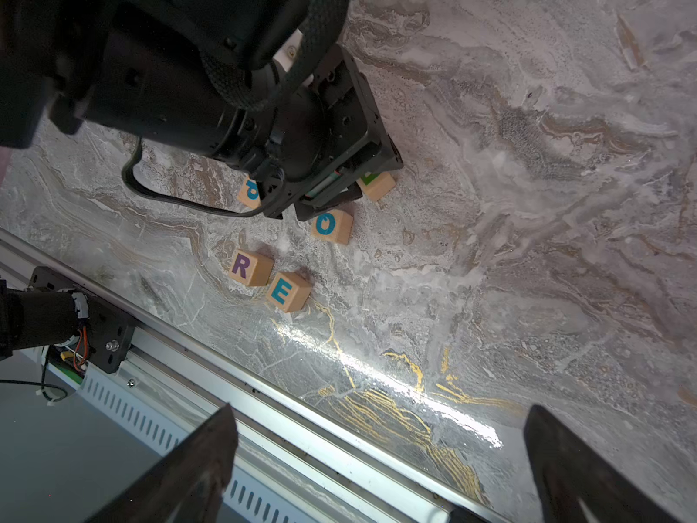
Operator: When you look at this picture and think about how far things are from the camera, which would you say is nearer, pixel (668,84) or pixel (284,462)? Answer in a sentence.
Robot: It looks like pixel (668,84) is nearer.
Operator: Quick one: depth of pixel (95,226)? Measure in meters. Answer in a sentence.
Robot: It's about 0.444 m away.
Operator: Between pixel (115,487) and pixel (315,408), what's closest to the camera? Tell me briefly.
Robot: Looks like pixel (315,408).
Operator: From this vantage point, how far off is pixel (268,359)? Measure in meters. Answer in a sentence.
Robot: The camera is 0.334 m from pixel (268,359).
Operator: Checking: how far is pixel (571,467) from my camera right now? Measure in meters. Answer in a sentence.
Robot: I'd say 0.069 m.
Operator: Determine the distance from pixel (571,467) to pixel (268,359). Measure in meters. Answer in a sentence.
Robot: They're about 0.305 m apart.
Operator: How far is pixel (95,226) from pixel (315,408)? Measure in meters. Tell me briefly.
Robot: Close to 0.391 m.
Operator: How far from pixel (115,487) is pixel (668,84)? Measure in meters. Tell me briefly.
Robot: approx 0.700 m
